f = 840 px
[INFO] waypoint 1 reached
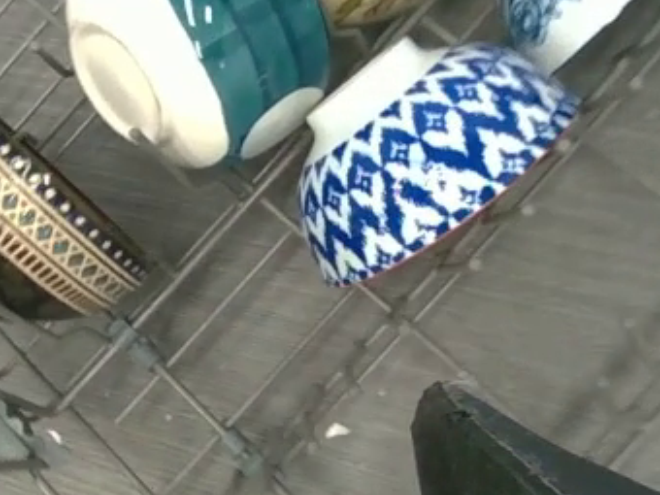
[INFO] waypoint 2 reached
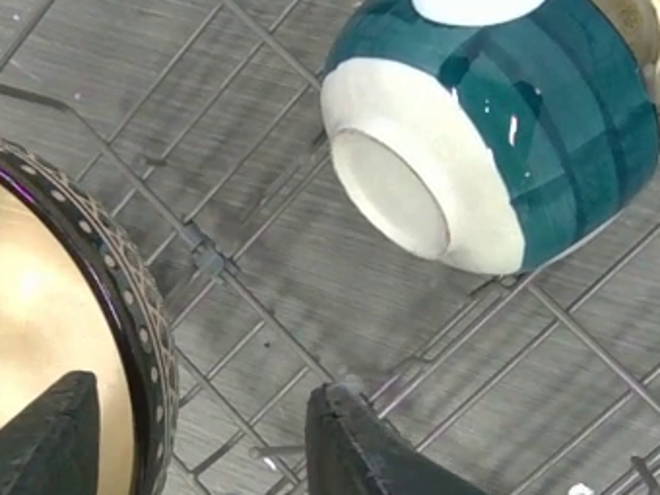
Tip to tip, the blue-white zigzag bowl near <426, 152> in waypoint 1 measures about 98 mm.
